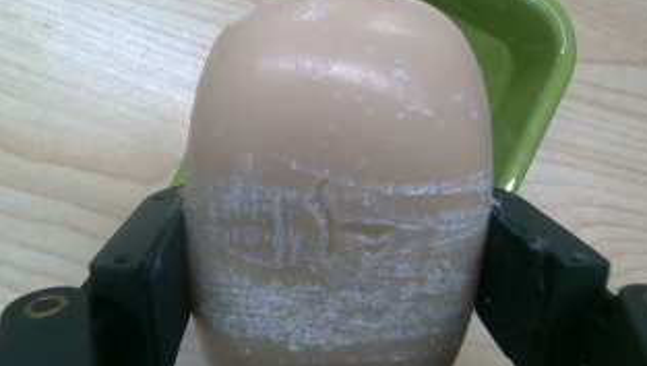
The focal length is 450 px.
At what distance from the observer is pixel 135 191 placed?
0.156 meters

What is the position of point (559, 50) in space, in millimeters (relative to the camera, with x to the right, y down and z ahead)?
(67, -37, 132)

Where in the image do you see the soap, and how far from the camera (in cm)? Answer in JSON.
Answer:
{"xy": [337, 211], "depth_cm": 6.5}

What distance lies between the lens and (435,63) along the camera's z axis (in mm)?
68

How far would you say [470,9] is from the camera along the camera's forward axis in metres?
0.148

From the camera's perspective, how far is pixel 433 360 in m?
0.076

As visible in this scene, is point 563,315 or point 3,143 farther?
point 3,143

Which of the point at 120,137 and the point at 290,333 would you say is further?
the point at 120,137

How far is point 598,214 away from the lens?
6.93 inches

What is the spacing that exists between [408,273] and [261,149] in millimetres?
30

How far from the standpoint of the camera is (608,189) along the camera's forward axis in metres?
0.177

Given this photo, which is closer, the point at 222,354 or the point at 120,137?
the point at 222,354

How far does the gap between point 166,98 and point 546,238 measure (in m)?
0.131

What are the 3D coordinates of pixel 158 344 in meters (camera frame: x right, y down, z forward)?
(-0.025, 0.024, 0.064)

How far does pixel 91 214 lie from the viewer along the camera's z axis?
0.155m

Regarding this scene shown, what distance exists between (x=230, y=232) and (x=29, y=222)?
12.3 cm

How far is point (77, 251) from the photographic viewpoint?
15.4cm

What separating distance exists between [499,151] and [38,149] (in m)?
0.155
